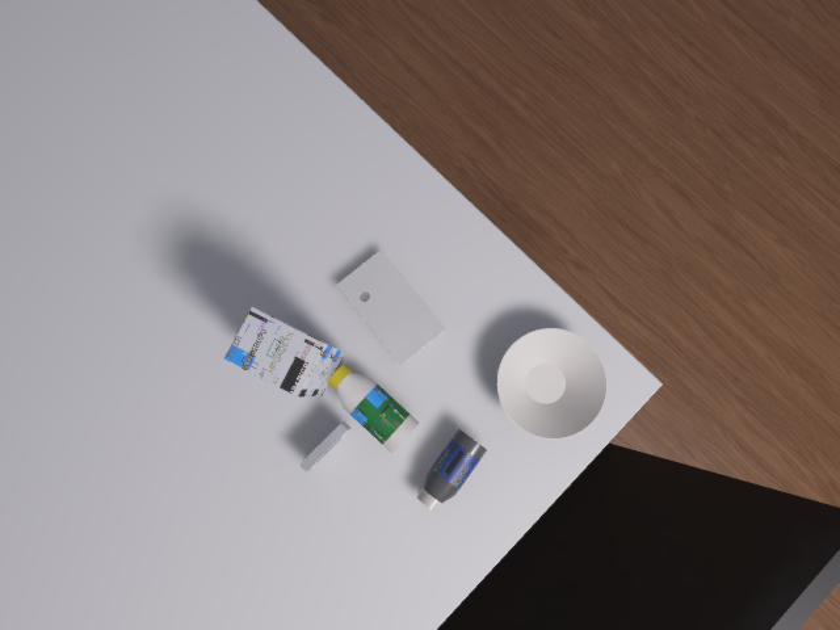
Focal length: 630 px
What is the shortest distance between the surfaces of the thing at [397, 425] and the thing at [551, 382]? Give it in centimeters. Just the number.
9.9
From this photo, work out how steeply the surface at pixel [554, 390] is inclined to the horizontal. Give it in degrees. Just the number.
1
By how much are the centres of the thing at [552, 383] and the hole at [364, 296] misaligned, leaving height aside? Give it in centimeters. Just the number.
24.8
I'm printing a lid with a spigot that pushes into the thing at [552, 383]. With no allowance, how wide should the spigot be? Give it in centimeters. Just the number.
12.8
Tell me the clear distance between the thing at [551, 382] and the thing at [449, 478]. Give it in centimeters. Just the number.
4.5
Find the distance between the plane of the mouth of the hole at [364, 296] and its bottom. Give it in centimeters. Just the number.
0.7
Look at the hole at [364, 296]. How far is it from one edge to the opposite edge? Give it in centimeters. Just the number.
1.3
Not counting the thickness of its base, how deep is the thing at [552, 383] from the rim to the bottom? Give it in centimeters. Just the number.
3.9
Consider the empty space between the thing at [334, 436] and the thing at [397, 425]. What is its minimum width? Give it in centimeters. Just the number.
1.3
